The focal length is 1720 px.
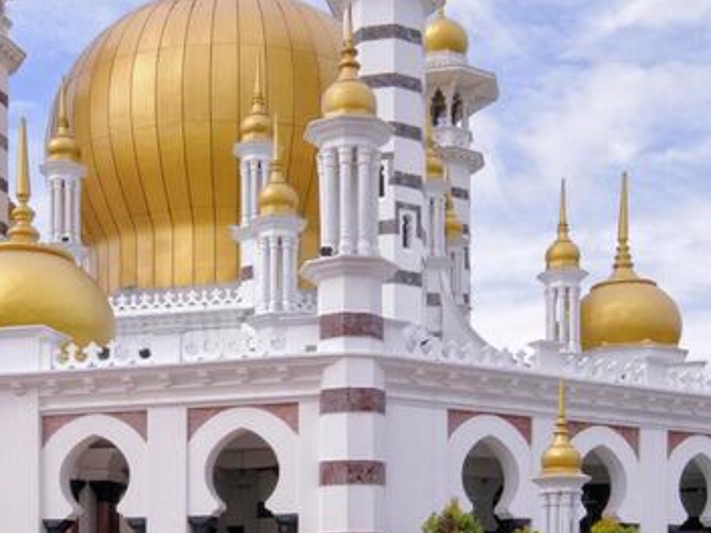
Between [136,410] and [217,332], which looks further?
[217,332]

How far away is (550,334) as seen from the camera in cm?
3940

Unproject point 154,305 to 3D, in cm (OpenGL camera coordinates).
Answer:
(-437, -86, -3740)

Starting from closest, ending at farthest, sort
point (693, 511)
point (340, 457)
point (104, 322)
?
point (340, 457)
point (104, 322)
point (693, 511)

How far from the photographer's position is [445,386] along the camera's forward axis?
94.4 ft

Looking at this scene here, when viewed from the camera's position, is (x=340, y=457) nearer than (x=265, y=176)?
Yes

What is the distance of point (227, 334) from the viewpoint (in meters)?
36.0

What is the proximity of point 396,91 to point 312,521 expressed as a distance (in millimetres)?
10447

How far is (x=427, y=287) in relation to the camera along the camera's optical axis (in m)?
38.4

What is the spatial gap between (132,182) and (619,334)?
11418 millimetres

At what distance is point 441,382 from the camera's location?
2865 cm

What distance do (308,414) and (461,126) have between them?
20.7 meters

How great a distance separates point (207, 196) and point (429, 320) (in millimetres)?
5717

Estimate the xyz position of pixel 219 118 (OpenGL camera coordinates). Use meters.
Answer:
(-3.06, 3.34, -38.60)

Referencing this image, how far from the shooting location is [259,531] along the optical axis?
34312 mm

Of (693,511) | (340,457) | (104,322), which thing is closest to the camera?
(340,457)

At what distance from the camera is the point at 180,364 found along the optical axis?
28.0 meters

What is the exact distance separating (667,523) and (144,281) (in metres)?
13.1

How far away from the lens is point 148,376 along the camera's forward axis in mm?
28402

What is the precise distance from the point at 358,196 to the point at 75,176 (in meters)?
11.6

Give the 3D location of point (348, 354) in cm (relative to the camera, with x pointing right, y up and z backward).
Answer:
(-11, -137, -2684)

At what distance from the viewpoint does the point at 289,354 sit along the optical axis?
1074 inches

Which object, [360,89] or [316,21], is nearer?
[360,89]
